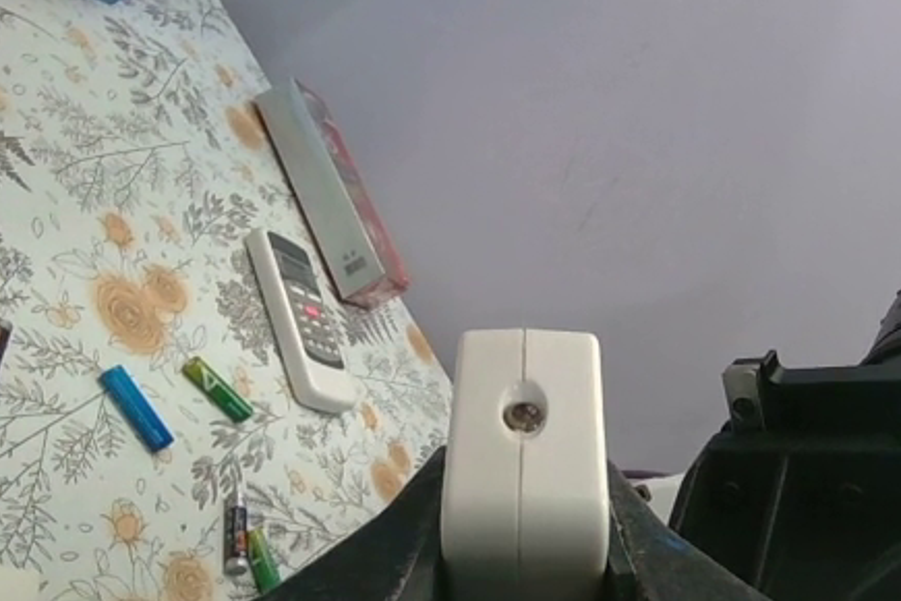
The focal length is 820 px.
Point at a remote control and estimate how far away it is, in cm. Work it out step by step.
Pixel: (527, 552)
Endpoints: (452, 595), (595, 595)
Span in the image = 595 − 452 = 143 px
True span ≈ 1.7 cm
Distance from the camera = focal length × true span / span in the image = 820 × 1.7 / 143 = 9.7 cm
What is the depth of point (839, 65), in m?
0.71
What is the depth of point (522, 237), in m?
0.79
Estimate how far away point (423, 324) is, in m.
0.82
